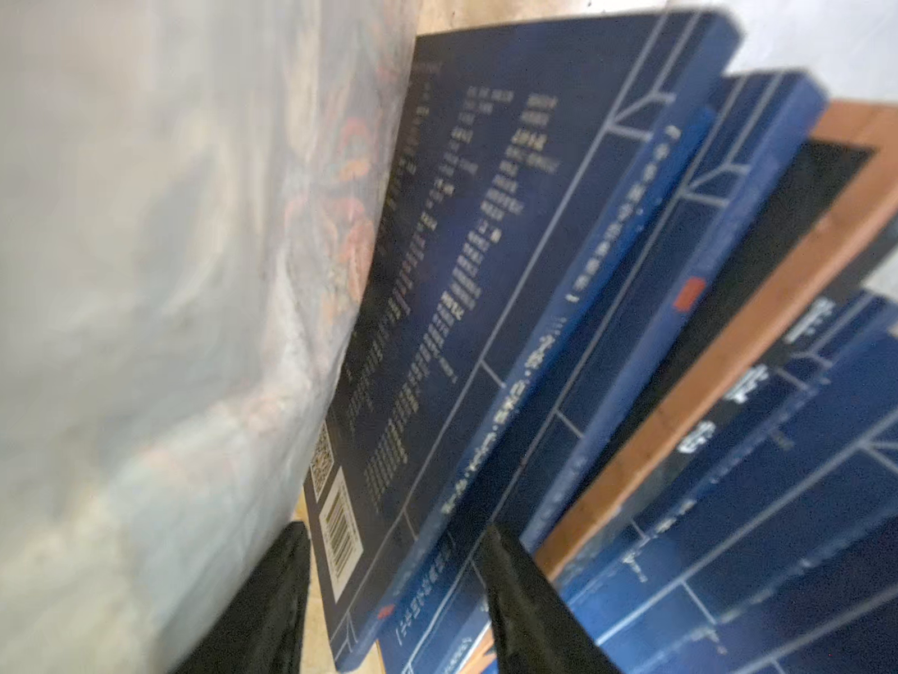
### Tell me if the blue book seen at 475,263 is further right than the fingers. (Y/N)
Y.

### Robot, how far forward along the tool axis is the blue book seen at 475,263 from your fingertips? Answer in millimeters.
24

